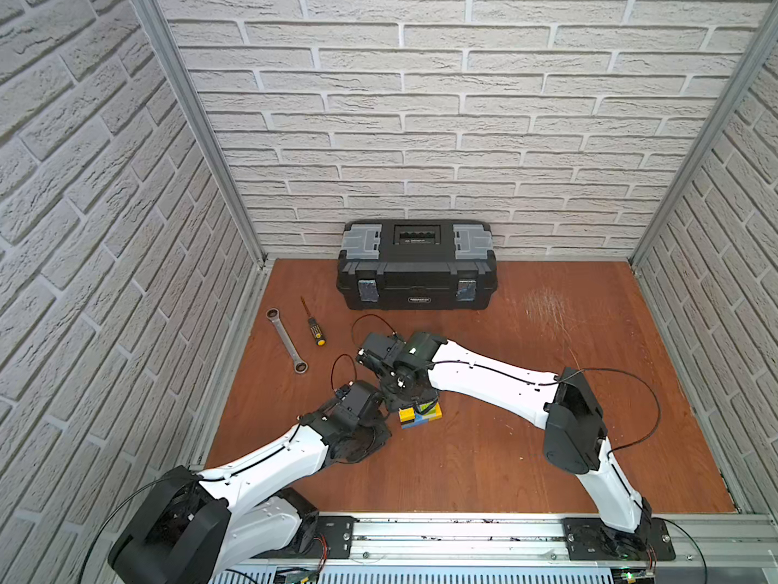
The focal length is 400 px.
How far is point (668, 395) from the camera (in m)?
0.951
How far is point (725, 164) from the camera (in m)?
0.904
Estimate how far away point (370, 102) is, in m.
0.904
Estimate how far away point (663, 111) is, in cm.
91.8
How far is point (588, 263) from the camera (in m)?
1.220
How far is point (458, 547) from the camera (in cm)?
75.2
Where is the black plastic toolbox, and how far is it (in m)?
(383, 264), 0.970 m
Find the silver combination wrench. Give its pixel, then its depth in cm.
(299, 366), 98.6 cm
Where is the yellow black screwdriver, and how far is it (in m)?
(316, 331), 1.025 m
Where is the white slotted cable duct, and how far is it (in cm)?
(259, 580), 71.6 cm
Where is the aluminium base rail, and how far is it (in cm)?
(389, 542), 77.1 cm
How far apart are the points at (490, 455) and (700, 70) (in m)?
0.942
